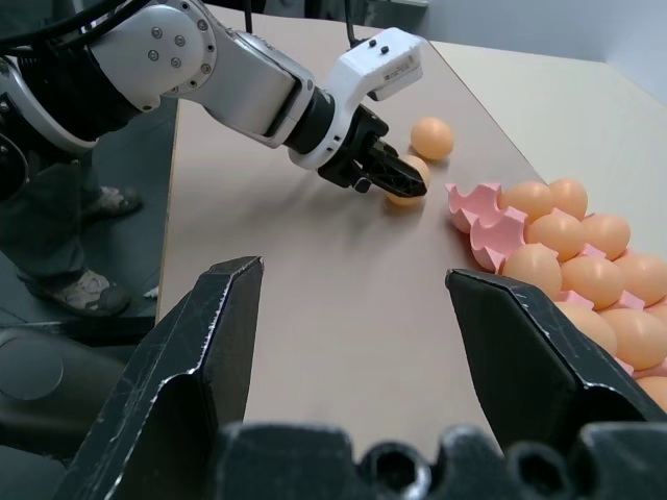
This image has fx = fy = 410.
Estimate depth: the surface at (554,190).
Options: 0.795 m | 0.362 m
0.362 m
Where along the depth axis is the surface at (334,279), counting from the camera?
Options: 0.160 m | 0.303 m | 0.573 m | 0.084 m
0.303 m
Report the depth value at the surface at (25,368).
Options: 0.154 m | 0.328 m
0.328 m
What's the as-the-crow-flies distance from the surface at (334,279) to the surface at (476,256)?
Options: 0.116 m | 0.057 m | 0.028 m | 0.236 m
0.116 m
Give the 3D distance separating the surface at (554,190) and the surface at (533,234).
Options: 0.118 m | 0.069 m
0.069 m
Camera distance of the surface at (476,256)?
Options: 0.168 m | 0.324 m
0.324 m
